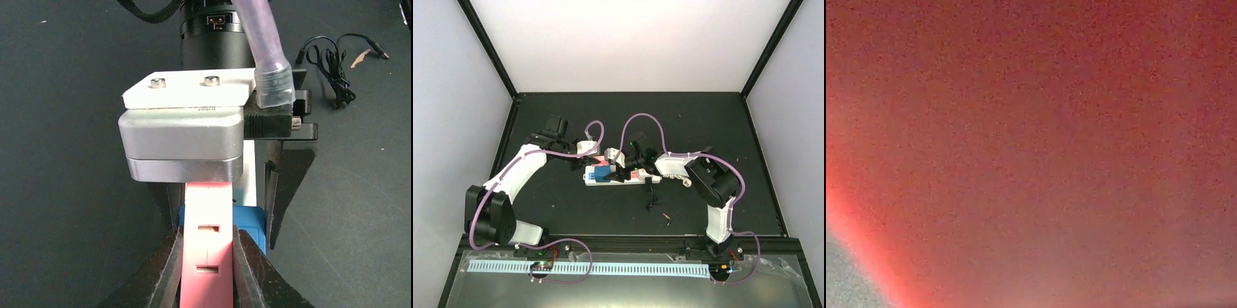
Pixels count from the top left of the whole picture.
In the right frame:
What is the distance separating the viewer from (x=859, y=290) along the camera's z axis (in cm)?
19.2

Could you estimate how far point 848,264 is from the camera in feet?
0.657

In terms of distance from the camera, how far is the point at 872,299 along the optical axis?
0.619ft

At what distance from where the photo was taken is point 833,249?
8.08 inches
